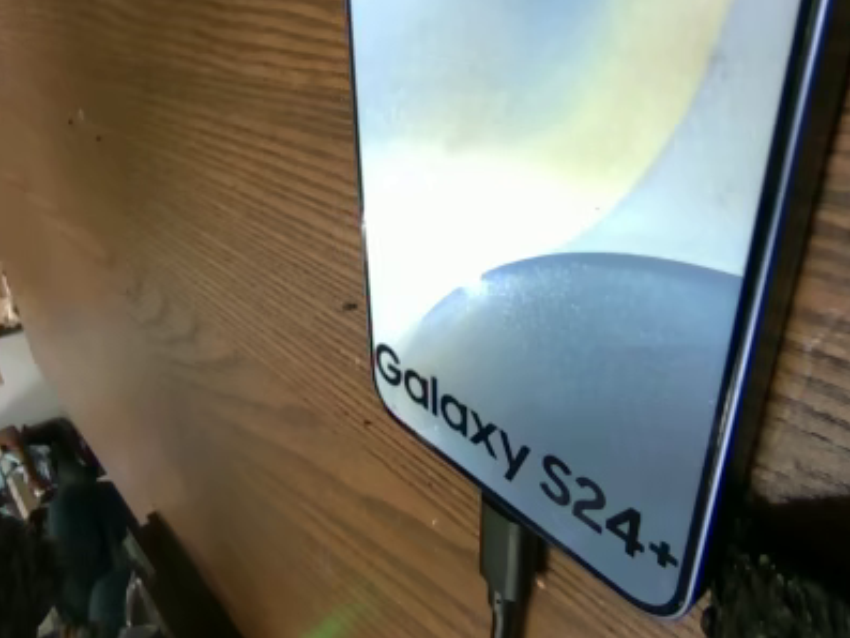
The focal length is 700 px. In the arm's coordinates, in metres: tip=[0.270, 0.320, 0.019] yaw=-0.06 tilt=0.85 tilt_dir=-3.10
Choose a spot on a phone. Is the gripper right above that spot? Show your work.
Phone: pixel (602, 58)
Where the gripper would land: (534, 457)
Offset right in the image ≈ 0.002 m
Offset up in the image ≈ 0.062 m
Image right, in the arm's axes = (cos(yaw), sin(yaw)) = (cos(-0.06), sin(-0.06)) = (0.998, -0.060)
Image up, in the arm's axes = (-sin(yaw), cos(yaw)) = (0.060, 0.998)
Move = offset right × image right + offset up × image up = 0.002 × (0.998, -0.060) + 0.062 × (0.060, 0.998) = (0.006, 0.062) m
New position = tip + move = (0.270, 0.320) + (0.006, 0.062) = (0.276, 0.382) m
Length of the move = √(0.006² + 0.062²) = 0.062 m
Lined up (within 0.02 m)? 0.062 ≥ 0.02, so no
